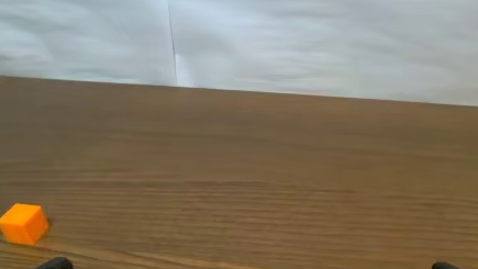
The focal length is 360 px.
width (the small orange cube) ... 1.6 inches
